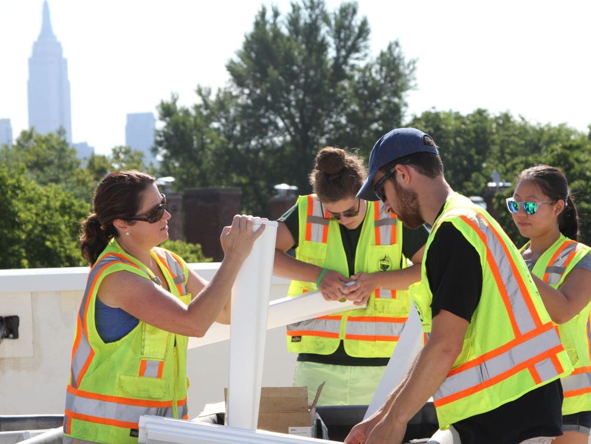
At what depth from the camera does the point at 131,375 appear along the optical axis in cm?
274

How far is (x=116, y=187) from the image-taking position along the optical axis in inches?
115

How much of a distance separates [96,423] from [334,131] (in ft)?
172

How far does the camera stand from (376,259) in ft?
12.8

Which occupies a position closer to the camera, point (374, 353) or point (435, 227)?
point (435, 227)

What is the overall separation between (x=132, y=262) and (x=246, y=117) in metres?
53.1

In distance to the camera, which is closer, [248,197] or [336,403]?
[336,403]

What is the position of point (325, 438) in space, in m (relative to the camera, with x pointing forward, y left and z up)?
(3.21, -0.12, -0.86)

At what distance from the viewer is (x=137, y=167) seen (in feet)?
194

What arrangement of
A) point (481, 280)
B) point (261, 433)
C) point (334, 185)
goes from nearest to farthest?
point (481, 280) → point (261, 433) → point (334, 185)

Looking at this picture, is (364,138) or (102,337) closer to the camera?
(102,337)

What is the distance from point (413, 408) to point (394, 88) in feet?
177

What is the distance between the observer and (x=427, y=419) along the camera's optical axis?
128 inches

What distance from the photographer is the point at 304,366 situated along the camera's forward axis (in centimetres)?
393

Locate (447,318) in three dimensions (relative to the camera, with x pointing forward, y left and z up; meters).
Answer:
(2.27, -0.43, -0.27)

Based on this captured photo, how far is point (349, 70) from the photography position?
56.7m

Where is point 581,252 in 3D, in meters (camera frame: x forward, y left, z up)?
(3.29, -1.17, -0.12)

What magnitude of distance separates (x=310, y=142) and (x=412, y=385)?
172ft

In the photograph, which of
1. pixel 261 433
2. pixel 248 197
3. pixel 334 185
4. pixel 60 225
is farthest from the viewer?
pixel 248 197

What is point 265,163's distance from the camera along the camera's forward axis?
5371cm

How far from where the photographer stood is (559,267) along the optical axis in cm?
329

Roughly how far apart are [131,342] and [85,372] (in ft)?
0.60

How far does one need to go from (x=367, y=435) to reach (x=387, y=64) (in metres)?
54.4
